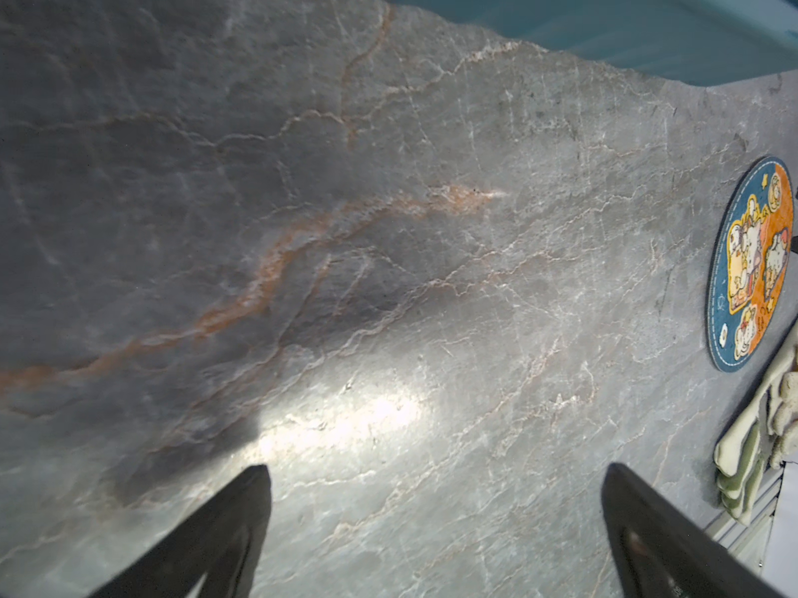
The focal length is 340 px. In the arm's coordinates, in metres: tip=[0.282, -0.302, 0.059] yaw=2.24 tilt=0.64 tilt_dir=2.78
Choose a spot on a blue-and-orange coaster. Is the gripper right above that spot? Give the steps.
Blue-and-orange coaster: at (754, 241)
Where the gripper would land: (368, 420)
Error right in the picture: about 0.350 m
Error up in the picture: about 0.061 m
Picture right, in the arm's axes = (cos(yaw), sin(yaw)) = (cos(2.24), sin(2.24)) = (-0.620, 0.784)
Picture up, in the arm's axes = (-sin(yaw), cos(yaw)) = (-0.784, -0.620)
Move = error right * picture right + error up * picture up = 0.350 * (-0.620, 0.784) + 0.061 * (-0.784, -0.620) = (-0.265, 0.237) m
Goal = tip + move = (0.282, -0.302) + (-0.265, 0.237) = (0.017, -0.065) m
Length of the move = sqrt((-0.265)^2 + 0.237^2) = 0.356 m
Lined up (within 0.02 m)? 0.356 >= 0.02, so no
